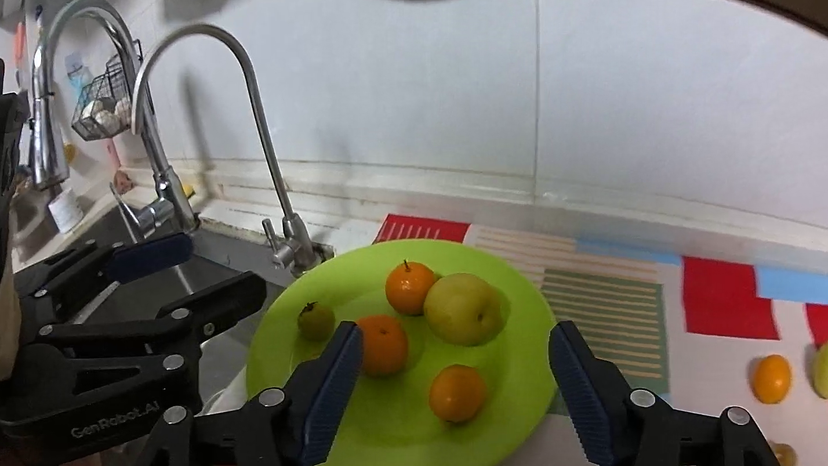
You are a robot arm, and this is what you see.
> Does the green apple near (462,308) have a width larger than 70 millimeters?
No.
> Which object has the greater depth, the green apple near (462,308) or the green plate?
The green apple.
